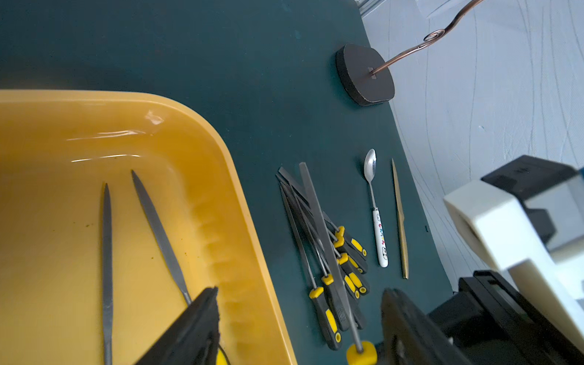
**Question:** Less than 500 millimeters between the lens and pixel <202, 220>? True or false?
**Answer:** true

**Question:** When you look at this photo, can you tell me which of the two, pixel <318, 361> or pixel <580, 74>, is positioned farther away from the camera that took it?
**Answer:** pixel <580, 74>

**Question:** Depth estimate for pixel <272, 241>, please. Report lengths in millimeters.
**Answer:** 265

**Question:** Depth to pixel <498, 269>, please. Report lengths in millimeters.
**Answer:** 102

